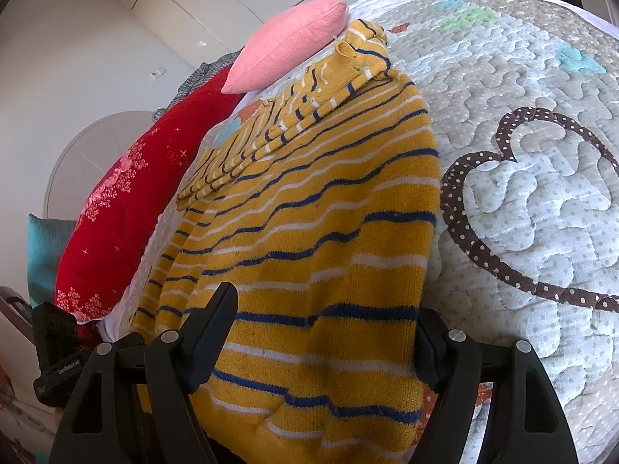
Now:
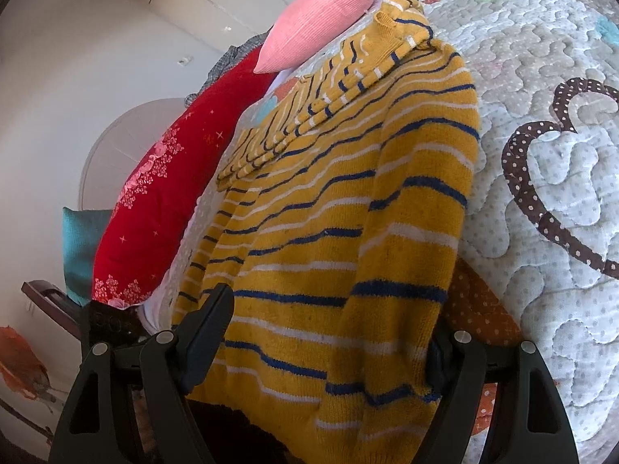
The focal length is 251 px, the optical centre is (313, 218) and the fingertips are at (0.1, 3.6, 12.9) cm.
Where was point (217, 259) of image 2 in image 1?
[173, 277]
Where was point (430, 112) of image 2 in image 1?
[381, 141]
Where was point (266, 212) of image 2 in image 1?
[220, 234]
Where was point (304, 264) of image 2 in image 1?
[249, 284]
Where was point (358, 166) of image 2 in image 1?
[304, 194]
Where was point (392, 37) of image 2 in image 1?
[351, 67]
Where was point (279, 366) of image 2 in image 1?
[227, 378]
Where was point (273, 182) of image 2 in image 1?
[228, 205]
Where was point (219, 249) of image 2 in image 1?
[175, 268]
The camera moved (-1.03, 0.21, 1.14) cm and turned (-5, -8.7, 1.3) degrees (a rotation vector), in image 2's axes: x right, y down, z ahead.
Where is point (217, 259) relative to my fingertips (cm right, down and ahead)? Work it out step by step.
In image 1: (173, 277)
Lens distortion: too large to triangulate
Depth by eye ≈ 25.6 cm
Right of the camera ≈ -10.4 cm
Down from the camera ≈ 4.4 cm
From the fingertips = (right, down, depth) − fingertips = (-10.4, 4.4, 25.6) − (0.1, 3.6, 12.9) = (-10.5, 0.8, 12.7) cm
Would the fingertips close on that exact spot? no
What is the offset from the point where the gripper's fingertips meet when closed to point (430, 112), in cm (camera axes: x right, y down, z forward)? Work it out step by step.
In image 1: (381, 141)
Lens distortion: too large to triangulate
Depth by eye ≈ 12.0 cm
Right of the camera ≈ 6.6 cm
Down from the camera ≈ -6.0 cm
From the fingertips = (right, down, depth) − fingertips = (6.6, -6.0, 12.0) − (0.1, 3.6, 12.9) = (6.5, -9.6, -0.9) cm
Would the fingertips close on that exact spot? no
